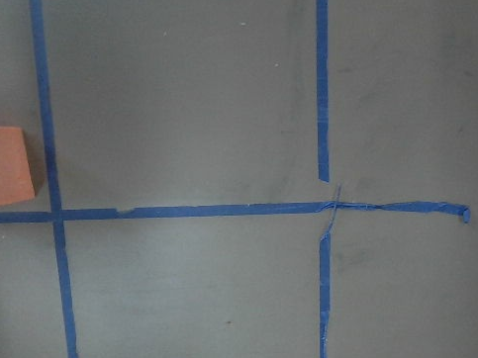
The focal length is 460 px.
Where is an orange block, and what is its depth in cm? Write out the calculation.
Location: (5, 174)
Opposite edges: (7, 127), (7, 203)
Size in pixels = 203 - 127 = 76 px
True size ≈ 6.5 cm
Distance from the camera = focal length * true size / size in pixels = 460 * 6.5 / 76 = 39.3 cm
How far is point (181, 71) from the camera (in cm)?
39.9
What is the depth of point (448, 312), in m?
0.45
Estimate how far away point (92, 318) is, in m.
0.44
